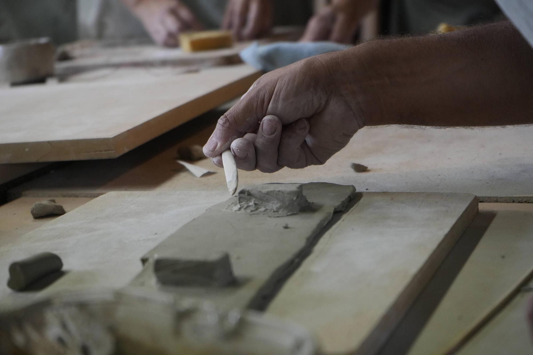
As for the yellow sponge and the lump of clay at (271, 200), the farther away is the yellow sponge.
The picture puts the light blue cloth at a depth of 1.043 m.
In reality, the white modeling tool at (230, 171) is 0.010 m wide.
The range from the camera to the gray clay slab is 0.567 m.
